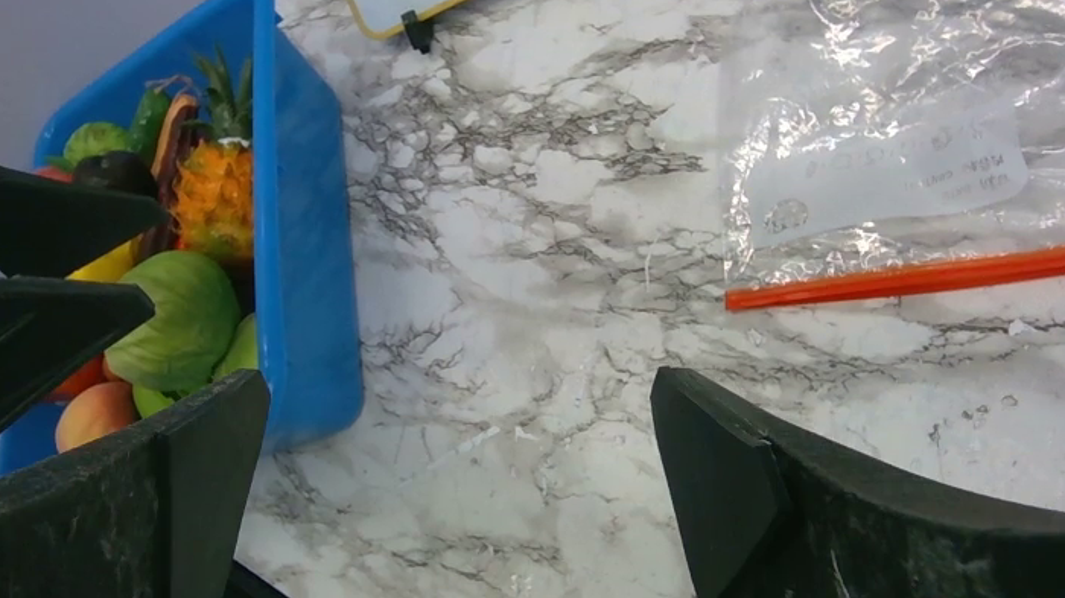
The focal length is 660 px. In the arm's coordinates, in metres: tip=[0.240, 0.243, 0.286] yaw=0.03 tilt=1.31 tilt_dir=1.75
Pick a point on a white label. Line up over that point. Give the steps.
White label: pixel (906, 175)
Where the gripper would land: (716, 493)
Offset right in the image ≈ 0.128 m
Offset up in the image ≈ 0.163 m
Image right, in the arm's axes = (cos(yaw), sin(yaw)) = (cos(0.03), sin(0.03)) = (1.000, 0.030)
Image up, in the arm's axes = (-sin(yaw), cos(yaw)) = (-0.030, 1.000)
Move = offset right · image right + offset up · image up = 0.128 · (1.000, 0.030) + 0.163 · (-0.030, 1.000) = (0.123, 0.167) m
Target = tip + move = (0.240, 0.243) + (0.123, 0.167) = (0.363, 0.410) m
Length of the move = √(0.123² + 0.167²) = 0.207 m
Lined up to begin with (within 0.02 m)? 0.207 ≥ 0.02, so no
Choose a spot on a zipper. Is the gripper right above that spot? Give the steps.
Zipper: pixel (936, 274)
Where the gripper would land: (716, 493)
Offset right in the image ≈ 0.128 m
Offset up in the image ≈ 0.101 m
Image right, in the arm's axes = (cos(yaw), sin(yaw)) = (cos(0.03), sin(0.03)) = (1.000, 0.030)
Image up, in the arm's axes = (-sin(yaw), cos(yaw)) = (-0.030, 1.000)
Move = offset right · image right + offset up · image up = 0.128 · (1.000, 0.030) + 0.101 · (-0.030, 1.000) = (0.125, 0.105) m
Target = tip + move = (0.240, 0.243) + (0.125, 0.105) = (0.365, 0.348) m
Length of the move = √(0.125² + 0.105²) = 0.163 m
Lined up (within 0.02 m)? 0.163 ≥ 0.02, so no
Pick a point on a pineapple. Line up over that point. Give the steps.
Pineapple: pixel (213, 190)
Where the gripper would land: (716, 493)
Offset right in the image ≈ -0.299 m
Offset up in the image ≈ 0.220 m
Image right, in the arm's axes = (cos(yaw), sin(yaw)) = (cos(0.03), sin(0.03)) = (1.000, 0.030)
Image up, in the arm's axes = (-sin(yaw), cos(yaw)) = (-0.030, 1.000)
Move = offset right · image right + offset up · image up = -0.299 · (1.000, 0.030) + 0.220 · (-0.030, 1.000) = (-0.306, 0.211) m
Target = tip + move = (0.240, 0.243) + (-0.306, 0.211) = (-0.066, 0.454) m
Length of the move = √((-0.306)² + 0.211²) = 0.372 m
Lined up to begin with (within 0.02 m)? 0.372 ≥ 0.02, so no
